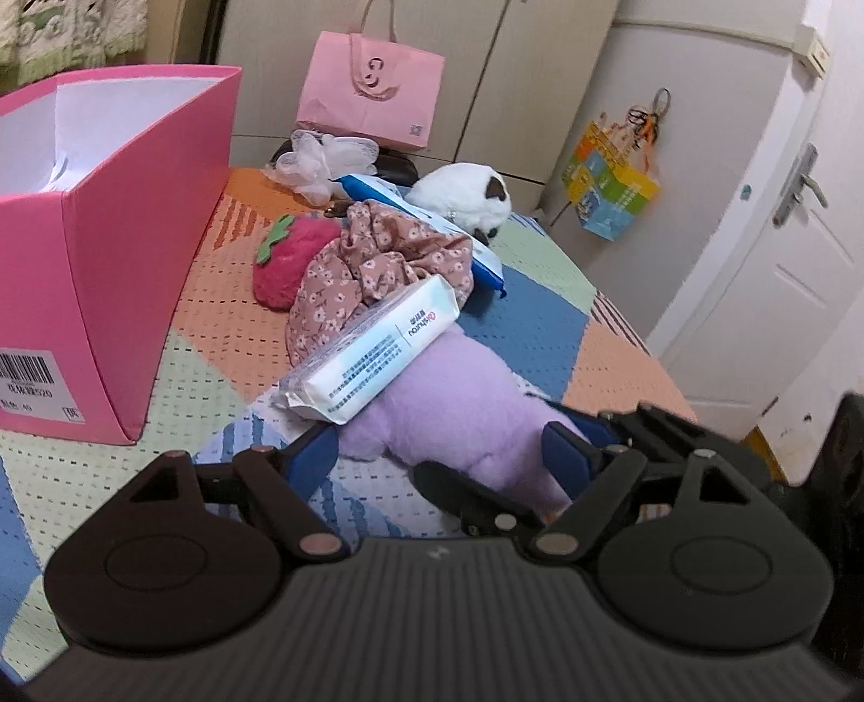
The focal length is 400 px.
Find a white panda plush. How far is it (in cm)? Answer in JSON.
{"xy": [465, 200], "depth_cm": 29.6}
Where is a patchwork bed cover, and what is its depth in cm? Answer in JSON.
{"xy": [540, 330], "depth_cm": 27.9}
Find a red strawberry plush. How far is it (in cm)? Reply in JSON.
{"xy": [292, 260], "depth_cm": 20.3}
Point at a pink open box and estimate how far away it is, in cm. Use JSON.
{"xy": [135, 243], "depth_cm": 12.0}
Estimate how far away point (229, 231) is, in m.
0.264
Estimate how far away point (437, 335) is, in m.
0.173
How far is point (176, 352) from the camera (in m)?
0.172
